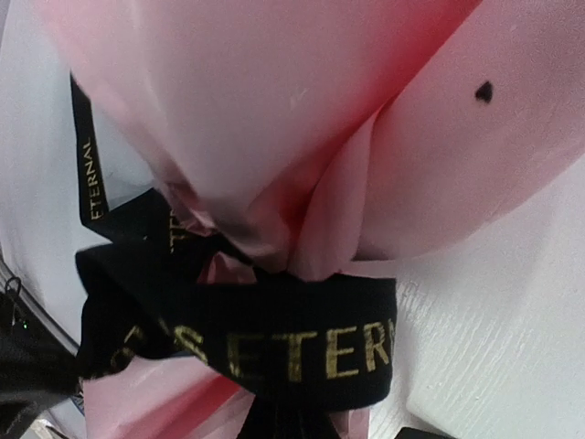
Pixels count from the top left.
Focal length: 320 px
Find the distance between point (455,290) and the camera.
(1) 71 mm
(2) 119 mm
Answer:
(2) 119 mm
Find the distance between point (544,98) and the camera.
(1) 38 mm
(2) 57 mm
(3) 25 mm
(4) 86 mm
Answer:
(4) 86 mm
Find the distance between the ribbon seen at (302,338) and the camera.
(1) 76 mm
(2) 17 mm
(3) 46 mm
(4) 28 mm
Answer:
(1) 76 mm
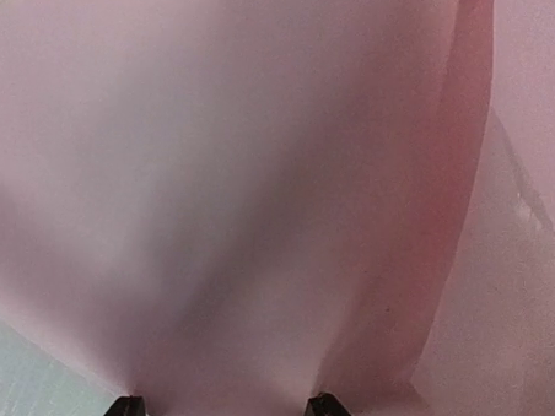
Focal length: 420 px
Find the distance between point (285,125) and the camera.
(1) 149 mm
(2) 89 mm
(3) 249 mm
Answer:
(2) 89 mm
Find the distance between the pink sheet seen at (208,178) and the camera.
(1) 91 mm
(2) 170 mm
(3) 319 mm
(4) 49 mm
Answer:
(1) 91 mm
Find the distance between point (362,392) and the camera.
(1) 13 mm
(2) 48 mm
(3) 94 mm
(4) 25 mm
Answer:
(3) 94 mm
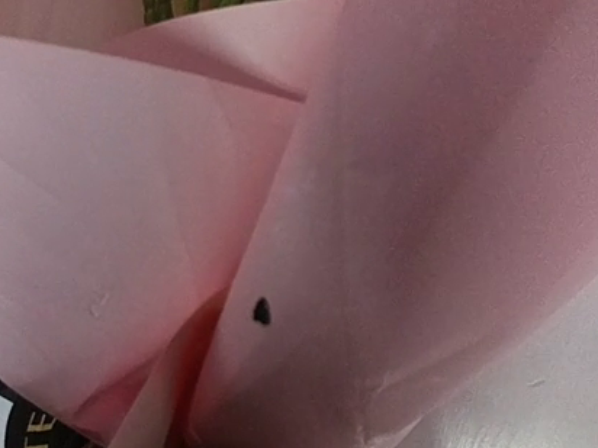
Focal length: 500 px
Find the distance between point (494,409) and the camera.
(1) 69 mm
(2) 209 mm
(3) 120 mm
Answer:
(3) 120 mm
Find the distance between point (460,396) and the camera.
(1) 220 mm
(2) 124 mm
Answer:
(2) 124 mm
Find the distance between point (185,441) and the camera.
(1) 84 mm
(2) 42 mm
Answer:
(1) 84 mm
